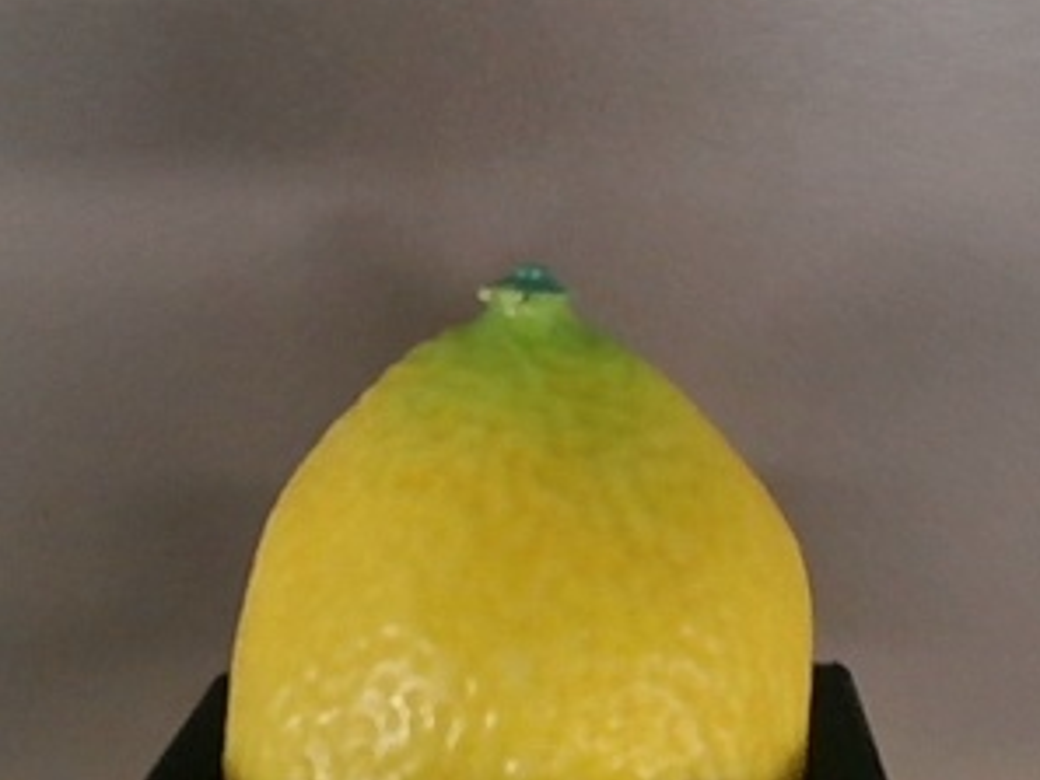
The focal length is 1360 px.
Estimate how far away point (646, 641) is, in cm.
11.1
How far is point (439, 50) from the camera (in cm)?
19.3
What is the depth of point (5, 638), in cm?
21.2
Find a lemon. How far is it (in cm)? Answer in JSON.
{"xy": [516, 732], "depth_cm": 10.6}
